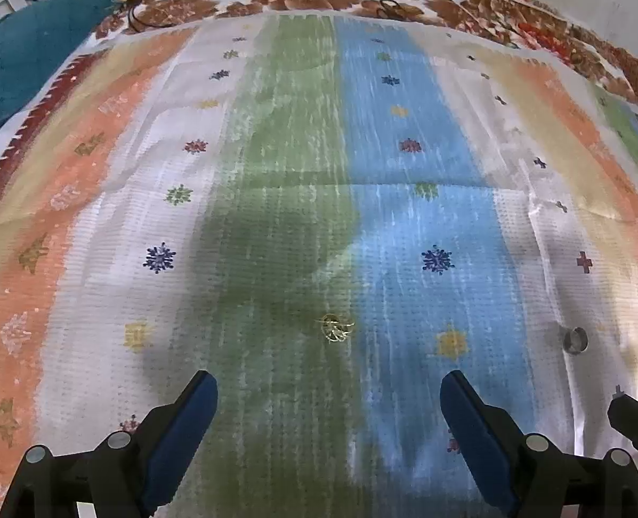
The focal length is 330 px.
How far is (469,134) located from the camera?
0.278 metres

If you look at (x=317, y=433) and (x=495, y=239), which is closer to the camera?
(x=317, y=433)

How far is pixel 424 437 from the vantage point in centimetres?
15.1

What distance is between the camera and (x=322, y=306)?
19.0cm

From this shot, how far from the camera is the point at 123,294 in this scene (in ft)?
0.601

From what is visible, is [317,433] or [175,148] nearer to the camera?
[317,433]

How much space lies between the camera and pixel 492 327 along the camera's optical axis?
0.604 ft

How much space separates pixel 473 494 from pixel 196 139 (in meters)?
0.331

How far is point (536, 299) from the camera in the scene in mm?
192

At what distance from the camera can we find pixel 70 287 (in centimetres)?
18.3

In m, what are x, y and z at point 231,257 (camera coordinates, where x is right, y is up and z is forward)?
(-0.056, 0.002, 0.204)

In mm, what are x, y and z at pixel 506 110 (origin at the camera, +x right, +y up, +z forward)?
(217, 181, 313)

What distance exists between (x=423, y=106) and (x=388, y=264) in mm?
196

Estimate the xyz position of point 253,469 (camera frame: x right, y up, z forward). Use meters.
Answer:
(-0.033, -0.103, 0.136)

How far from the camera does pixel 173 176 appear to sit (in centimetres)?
23.9

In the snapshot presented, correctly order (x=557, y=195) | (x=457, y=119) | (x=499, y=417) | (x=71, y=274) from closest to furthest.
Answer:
(x=499, y=417) < (x=71, y=274) < (x=557, y=195) < (x=457, y=119)

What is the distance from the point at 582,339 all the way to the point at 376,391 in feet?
0.532

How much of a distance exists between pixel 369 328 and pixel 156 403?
12.9cm

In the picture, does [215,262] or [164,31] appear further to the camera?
[164,31]

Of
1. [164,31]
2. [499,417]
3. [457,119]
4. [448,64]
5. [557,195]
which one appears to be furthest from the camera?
[164,31]

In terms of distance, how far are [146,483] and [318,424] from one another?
0.364ft

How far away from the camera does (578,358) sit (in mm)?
169

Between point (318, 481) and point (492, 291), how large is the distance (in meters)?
0.159
